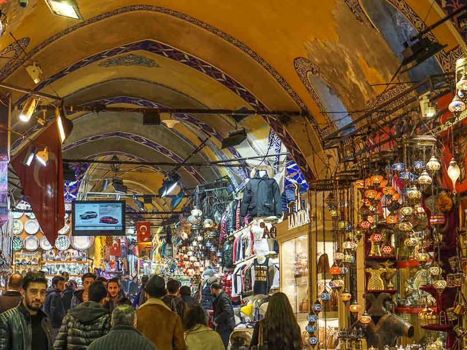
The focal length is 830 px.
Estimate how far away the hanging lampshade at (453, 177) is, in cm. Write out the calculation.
Opposite edges: (453, 157), (455, 193)
True size ≈ 30.9 cm
Apparent size = √((455 − 453)² + (193 − 157)²) = 36 px
Distance = focal length × true size ÷ apparent size = 830 × 30.9 ÷ 36 = 712.4 cm
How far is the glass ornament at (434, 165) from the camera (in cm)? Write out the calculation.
Opposite edges: (437, 158), (428, 170)
True size ≈ 12.9 cm
Apparent size = √((437 − 428)² + (170 − 158)²) = 15 px
Distance = focal length × true size ÷ apparent size = 830 × 12.9 ÷ 15 = 713.8 cm
